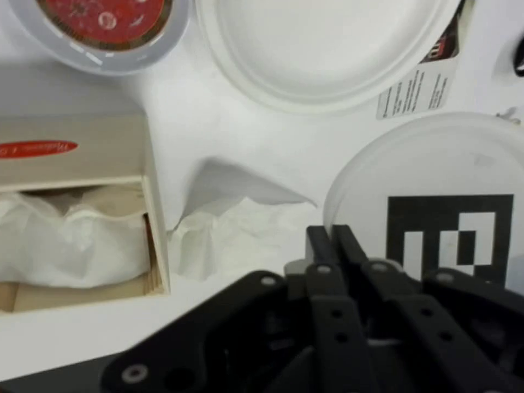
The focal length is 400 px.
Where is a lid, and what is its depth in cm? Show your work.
Position in the image: (312, 55)
Edges: (214, 56), (423, 56)
Size in pixels = 423 - 214 = 209 px
Physical size: about 14.2 cm
Distance from the camera = focal length * physical size / size in pixels = 400 * 14.2 / 209 = 27.2 cm
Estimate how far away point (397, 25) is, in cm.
25.6
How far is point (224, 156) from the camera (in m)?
0.31
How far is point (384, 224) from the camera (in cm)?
18.2
